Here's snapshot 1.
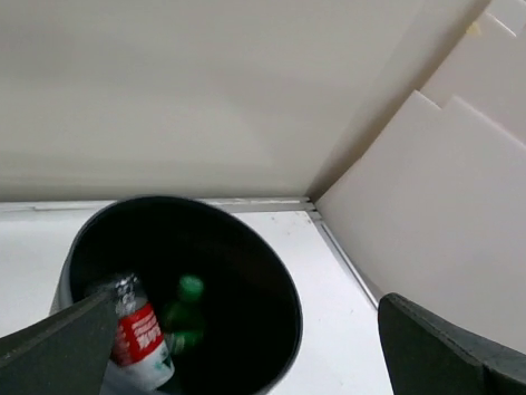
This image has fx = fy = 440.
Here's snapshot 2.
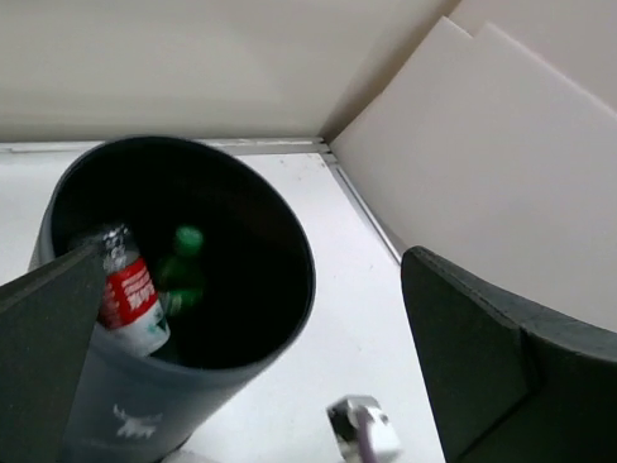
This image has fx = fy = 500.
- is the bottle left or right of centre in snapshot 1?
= left
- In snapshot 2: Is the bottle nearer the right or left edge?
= left
